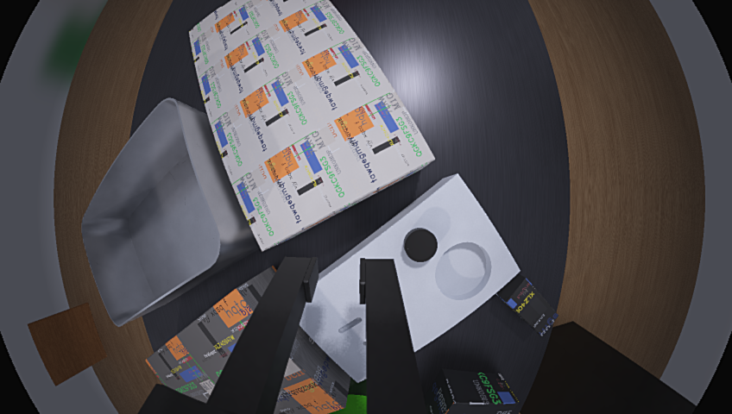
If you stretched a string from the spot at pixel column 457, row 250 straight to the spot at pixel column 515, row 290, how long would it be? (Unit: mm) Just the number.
74
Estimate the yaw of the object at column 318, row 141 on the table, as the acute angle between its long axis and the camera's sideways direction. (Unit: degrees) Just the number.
62
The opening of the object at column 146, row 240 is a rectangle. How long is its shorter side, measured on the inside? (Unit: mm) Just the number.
133
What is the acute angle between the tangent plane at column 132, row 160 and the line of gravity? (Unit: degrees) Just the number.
0
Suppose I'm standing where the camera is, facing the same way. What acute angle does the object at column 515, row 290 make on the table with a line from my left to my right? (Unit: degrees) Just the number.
41
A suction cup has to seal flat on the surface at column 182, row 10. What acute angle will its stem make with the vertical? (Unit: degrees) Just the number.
0
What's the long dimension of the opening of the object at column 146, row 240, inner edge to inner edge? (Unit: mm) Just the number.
236
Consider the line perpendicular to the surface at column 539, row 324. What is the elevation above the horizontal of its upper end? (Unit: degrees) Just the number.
90
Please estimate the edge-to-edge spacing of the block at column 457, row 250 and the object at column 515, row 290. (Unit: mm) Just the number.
20
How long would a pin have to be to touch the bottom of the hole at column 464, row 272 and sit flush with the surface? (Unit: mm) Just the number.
10
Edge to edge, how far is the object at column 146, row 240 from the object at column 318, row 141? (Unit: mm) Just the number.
4
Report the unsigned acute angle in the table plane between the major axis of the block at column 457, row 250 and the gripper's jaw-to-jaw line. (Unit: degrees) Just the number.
38
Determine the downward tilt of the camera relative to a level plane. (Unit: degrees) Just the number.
86
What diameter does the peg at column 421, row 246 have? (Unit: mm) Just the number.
22
